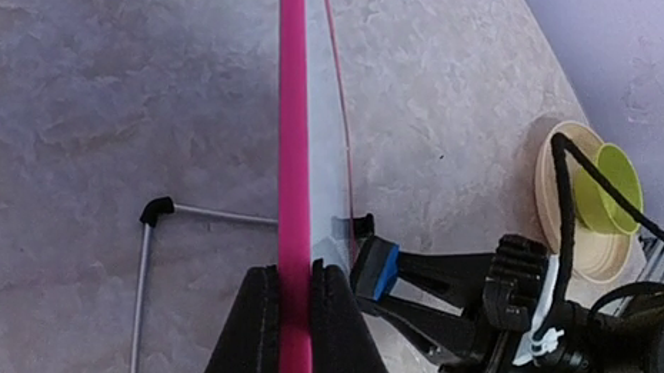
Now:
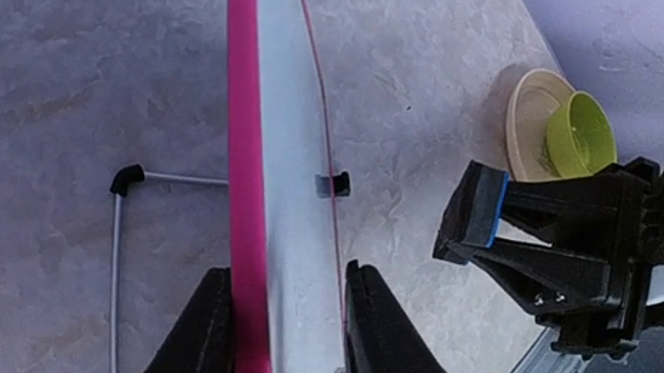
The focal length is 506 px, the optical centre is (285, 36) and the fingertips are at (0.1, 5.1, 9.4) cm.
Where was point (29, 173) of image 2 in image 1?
[72, 204]
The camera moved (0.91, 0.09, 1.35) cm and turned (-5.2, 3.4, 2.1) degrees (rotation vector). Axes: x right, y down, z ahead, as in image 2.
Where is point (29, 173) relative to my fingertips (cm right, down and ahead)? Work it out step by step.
Match in image 1: (72, 204)
Lens distortion: too large to triangulate
Depth by eye ≈ 27.6 cm
Right of the camera ≈ -15.8 cm
Down from the camera ≈ 8.4 cm
Offset = (right, down, depth) - fingertips = (-15.8, 8.4, 27.6) - (0.1, 5.1, 9.4) = (-15.9, 3.3, 18.2) cm
Between the fingers? no
